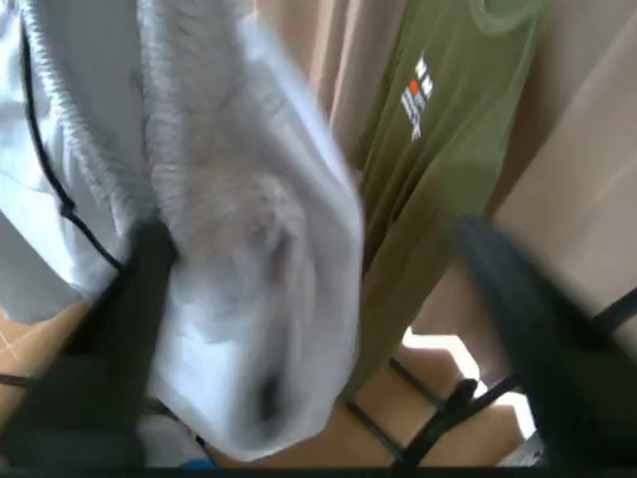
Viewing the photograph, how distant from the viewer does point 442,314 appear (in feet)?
3.370

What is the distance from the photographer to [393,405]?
1045mm

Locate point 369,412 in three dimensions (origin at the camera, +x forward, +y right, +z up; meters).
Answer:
(1.030, 0.120, -0.411)

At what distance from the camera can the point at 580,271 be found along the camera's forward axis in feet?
2.347

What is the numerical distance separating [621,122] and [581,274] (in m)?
0.283

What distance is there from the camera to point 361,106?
82.0cm

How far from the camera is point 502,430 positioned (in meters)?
1.033

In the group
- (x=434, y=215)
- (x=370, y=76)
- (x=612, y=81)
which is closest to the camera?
(x=434, y=215)

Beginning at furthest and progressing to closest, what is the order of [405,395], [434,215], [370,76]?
[405,395], [370,76], [434,215]

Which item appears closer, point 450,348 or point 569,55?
point 569,55

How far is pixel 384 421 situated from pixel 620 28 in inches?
34.25

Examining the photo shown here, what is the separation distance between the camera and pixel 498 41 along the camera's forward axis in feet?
1.037

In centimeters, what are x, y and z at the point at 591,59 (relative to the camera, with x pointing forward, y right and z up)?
(50.2, 30.6, 20.3)

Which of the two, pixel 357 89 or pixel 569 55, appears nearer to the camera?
pixel 569 55

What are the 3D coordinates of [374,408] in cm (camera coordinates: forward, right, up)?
(103.7, 13.3, -40.4)

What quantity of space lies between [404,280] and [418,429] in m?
0.727

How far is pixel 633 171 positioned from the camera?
0.556m

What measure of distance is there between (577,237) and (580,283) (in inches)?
4.03

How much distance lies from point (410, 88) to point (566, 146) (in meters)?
0.238

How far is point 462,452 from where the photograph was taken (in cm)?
100.0

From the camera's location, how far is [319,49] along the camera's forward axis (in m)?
0.793

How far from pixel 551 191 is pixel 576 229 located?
0.071 metres

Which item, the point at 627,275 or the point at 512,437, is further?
the point at 512,437
